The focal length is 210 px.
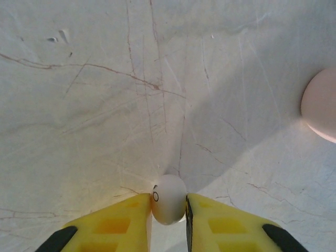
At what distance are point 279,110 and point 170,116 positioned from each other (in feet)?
0.230

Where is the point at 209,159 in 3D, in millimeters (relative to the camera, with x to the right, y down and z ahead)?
(22, 17, 106)

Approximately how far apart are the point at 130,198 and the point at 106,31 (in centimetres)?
6.2

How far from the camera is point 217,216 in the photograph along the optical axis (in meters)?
0.069

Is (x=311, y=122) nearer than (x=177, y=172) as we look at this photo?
No

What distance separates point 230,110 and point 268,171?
6.1 centimetres

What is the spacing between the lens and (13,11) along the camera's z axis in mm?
55

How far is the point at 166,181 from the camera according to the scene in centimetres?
8.9

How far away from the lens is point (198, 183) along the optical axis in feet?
0.354

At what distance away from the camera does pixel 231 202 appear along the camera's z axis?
127mm

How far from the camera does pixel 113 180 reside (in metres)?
0.085

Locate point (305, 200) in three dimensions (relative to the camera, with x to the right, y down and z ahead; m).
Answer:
(0.118, 0.063, 0.173)

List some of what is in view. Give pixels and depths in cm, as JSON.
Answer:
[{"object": "small white earbud", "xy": [169, 198], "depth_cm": 8.5}]

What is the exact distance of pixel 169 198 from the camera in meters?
0.085

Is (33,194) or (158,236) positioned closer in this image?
(33,194)

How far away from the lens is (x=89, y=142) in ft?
0.247

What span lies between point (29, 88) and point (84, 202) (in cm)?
4.8

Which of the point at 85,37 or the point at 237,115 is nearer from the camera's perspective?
the point at 85,37
